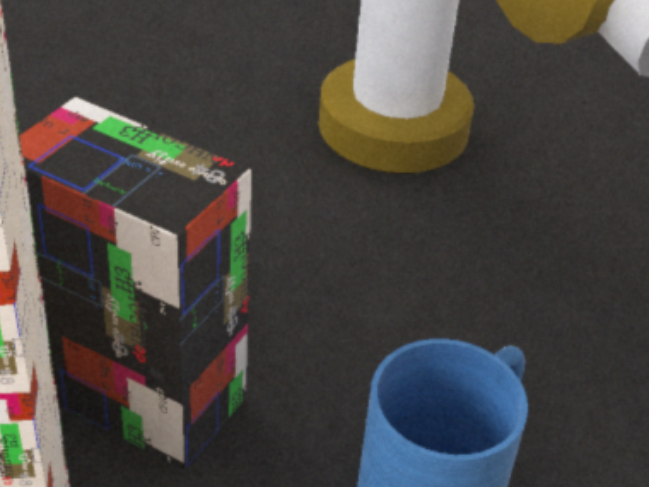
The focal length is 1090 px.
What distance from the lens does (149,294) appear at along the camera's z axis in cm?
50.8

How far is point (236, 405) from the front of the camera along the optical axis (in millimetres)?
613

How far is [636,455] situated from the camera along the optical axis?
1.990 feet

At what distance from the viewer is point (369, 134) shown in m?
0.768

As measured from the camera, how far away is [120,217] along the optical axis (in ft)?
1.597

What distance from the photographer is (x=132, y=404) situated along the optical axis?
57.0cm

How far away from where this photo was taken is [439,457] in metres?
0.489
